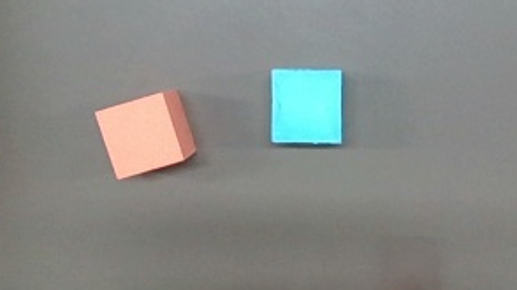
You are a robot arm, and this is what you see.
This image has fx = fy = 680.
Tell me if the sky-blue foam cube at pixel (306,95) would slide into a 2.6cm opening without touching the sides.
1) Yes
2) No

2

The block at pixel (146,134) — how wide is it in reality?
1) 7cm
2) 12cm

1

